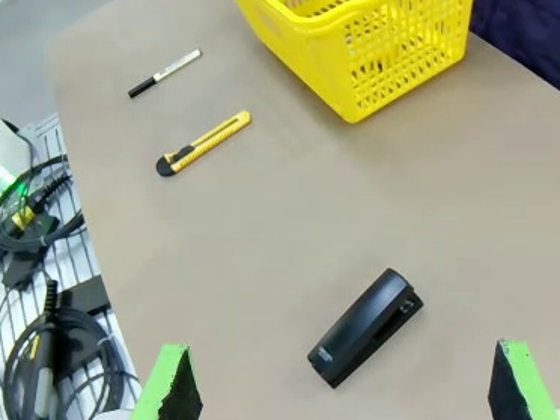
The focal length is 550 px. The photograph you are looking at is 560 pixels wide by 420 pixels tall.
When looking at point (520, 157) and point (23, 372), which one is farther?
point (23, 372)

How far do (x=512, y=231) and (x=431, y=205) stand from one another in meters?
0.093

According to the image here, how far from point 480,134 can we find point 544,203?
0.121 metres

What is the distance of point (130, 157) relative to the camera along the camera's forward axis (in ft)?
2.511

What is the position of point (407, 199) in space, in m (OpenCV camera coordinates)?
(0.138, -0.011, 0.584)

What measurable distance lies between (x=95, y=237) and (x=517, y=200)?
52.1 cm

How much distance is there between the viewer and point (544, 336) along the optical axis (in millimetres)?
451

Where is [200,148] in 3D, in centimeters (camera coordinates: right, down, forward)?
(-10.6, -8.1, 71.8)

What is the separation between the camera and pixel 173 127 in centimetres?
77.4

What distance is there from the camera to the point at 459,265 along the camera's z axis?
52.0cm

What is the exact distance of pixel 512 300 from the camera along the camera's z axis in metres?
0.482

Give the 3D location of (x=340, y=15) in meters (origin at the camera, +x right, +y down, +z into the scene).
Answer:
(0.057, -0.189, 0.506)

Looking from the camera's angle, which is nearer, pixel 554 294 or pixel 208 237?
pixel 554 294

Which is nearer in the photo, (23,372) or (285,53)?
(285,53)

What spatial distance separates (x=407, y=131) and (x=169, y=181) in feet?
1.027

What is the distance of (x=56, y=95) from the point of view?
93.4cm

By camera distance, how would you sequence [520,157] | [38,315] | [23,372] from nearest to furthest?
[520,157], [23,372], [38,315]

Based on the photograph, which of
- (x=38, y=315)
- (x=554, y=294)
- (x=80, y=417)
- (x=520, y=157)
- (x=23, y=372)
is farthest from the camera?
(x=38, y=315)

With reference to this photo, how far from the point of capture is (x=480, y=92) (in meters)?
0.641

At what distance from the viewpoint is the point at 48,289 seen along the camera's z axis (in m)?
0.811

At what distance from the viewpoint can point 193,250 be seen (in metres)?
0.634

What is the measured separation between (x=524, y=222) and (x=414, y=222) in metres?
0.117

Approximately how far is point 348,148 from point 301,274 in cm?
17.6
